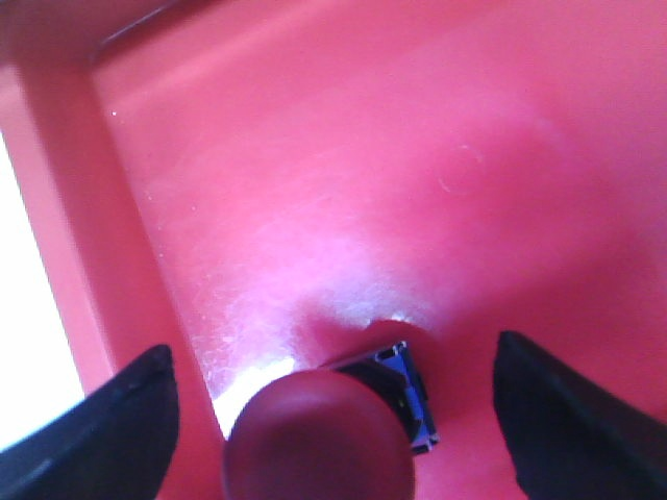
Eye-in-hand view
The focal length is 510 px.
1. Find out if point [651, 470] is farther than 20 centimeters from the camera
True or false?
False
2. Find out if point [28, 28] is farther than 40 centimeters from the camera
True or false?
False
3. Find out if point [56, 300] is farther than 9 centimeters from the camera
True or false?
True
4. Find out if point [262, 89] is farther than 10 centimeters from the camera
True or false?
True
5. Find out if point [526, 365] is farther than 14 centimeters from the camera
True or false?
False
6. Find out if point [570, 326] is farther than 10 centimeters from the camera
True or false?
True
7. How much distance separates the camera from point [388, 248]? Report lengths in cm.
17.5 centimeters
